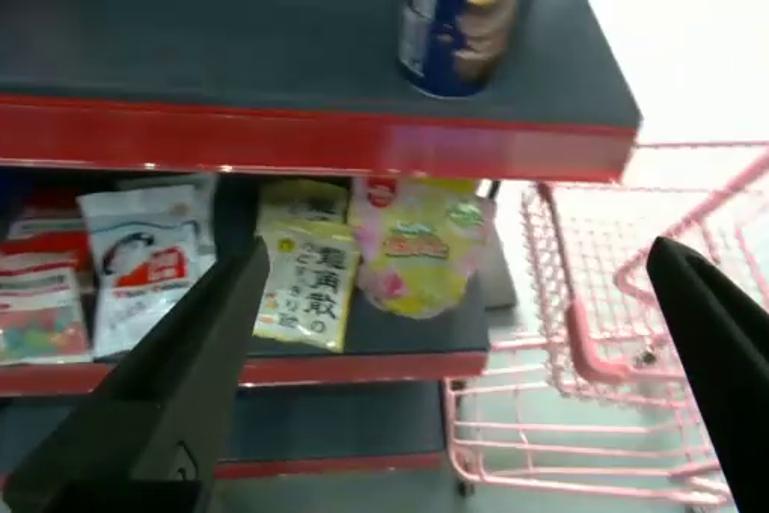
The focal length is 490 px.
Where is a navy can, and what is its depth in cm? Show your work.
Pixel: (454, 43)
Edges: (398, 49), (505, 49)
Size in the image = 505 − 398 = 107 px
Physical size ≈ 6.5 cm
Depth = focal length × physical size / size in the image = 490 × 6.5 / 107 = 29.8 cm
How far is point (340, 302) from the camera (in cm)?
67.8
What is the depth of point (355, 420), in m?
1.010
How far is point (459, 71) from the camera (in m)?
0.297
